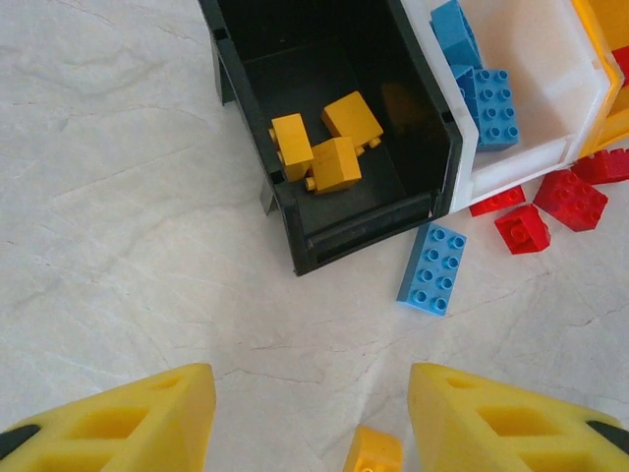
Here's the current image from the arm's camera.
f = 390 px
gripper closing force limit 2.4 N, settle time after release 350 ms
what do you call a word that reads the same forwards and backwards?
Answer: A word that reads the same both ways is called a palindrome.
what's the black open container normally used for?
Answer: Storing small parts
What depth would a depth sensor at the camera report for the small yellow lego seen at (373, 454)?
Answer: About 259 mm
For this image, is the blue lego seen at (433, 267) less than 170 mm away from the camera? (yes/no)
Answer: No
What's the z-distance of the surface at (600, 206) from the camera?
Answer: About 313 mm
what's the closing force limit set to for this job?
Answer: The gripper closing force limit is set to 2.4 N.
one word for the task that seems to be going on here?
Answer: Sorting
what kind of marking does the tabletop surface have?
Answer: It has a pale marble-like pattern with faint veins running through it.
